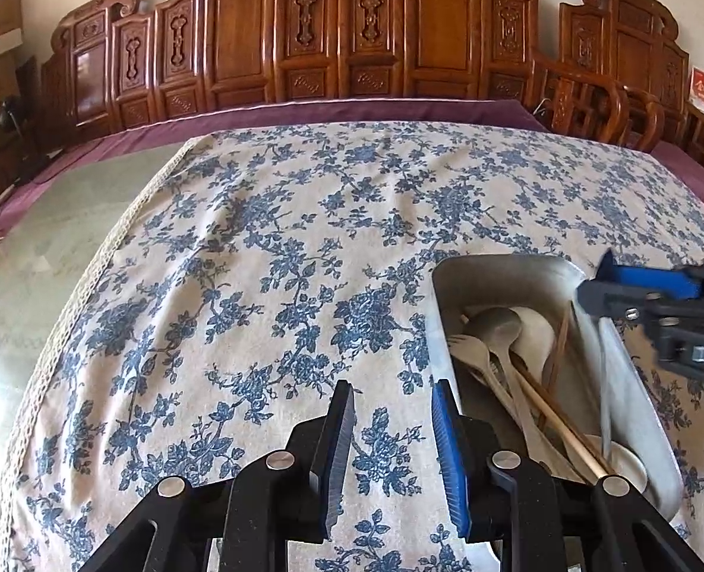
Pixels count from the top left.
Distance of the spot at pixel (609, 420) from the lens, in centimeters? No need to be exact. 19 centimeters
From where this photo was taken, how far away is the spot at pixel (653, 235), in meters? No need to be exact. 0.36 meters
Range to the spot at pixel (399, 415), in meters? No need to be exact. 0.22 meters
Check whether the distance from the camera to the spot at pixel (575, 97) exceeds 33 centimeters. yes
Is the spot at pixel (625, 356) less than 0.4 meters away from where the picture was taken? yes
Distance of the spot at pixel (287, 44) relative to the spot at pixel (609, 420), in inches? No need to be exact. 52 inches
